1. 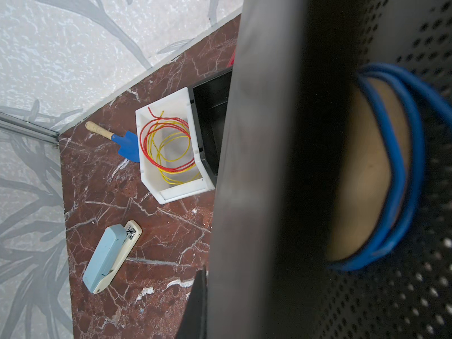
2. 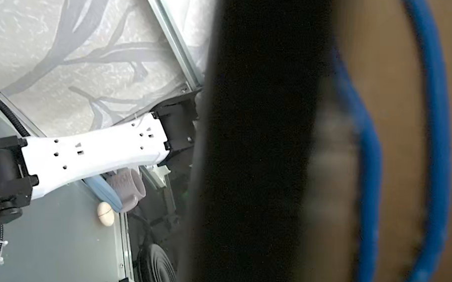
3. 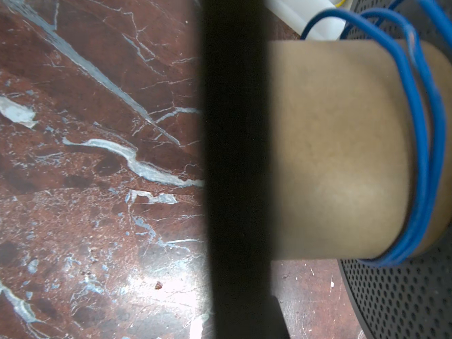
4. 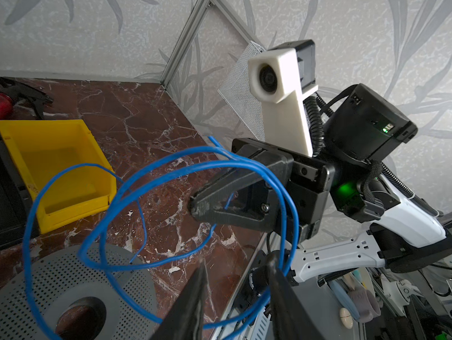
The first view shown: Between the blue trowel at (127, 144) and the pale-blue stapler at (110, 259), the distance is 246 millimetres.
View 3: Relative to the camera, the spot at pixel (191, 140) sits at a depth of 196 millimetres.
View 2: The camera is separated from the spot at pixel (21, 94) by 644 millimetres.
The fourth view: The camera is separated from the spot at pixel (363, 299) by 744 millimetres.
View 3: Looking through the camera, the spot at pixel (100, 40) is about 185 millimetres away.
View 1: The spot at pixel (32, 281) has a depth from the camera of 427 millimetres.
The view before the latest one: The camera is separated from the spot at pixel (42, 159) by 179 millimetres.
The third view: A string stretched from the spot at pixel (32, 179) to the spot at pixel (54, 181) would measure 12 millimetres.
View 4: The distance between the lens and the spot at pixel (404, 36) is 469 millimetres.
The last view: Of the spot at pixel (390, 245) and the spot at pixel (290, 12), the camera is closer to the spot at pixel (390, 245).
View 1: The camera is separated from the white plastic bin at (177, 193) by 365 millimetres.
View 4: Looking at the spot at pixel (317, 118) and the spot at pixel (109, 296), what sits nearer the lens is the spot at pixel (317, 118).
